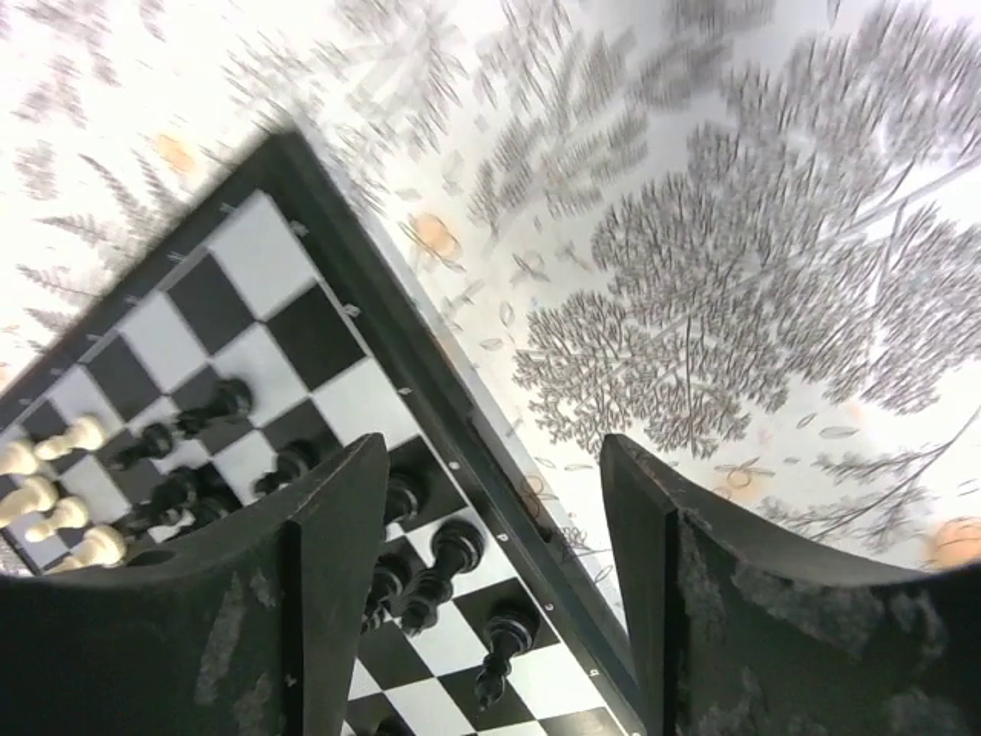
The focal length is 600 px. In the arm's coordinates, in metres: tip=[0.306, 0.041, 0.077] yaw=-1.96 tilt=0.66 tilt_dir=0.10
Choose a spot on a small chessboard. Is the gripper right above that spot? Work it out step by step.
Small chessboard: at (233, 298)
Where the gripper would land: (553, 380)
Error right in the image ≈ -0.112 m
Error up in the image ≈ 0.026 m
Image right, in the arm's axes = (cos(yaw), sin(yaw)) = (cos(-1.96), sin(-1.96)) = (-0.379, -0.925)
Image up, in the arm's axes = (-sin(yaw), cos(yaw)) = (0.925, -0.379)
Move = error right × image right + error up × image up = -0.112 × (-0.379, -0.925) + 0.026 × (0.925, -0.379) = (0.066, 0.094) m
Target = tip + move = (0.306, 0.041) + (0.066, 0.094) = (0.372, 0.135) m
Length of the move = √(0.066² + 0.094²) = 0.115 m
Lined up (within 0.02 m)? 0.115 ≥ 0.02, so no
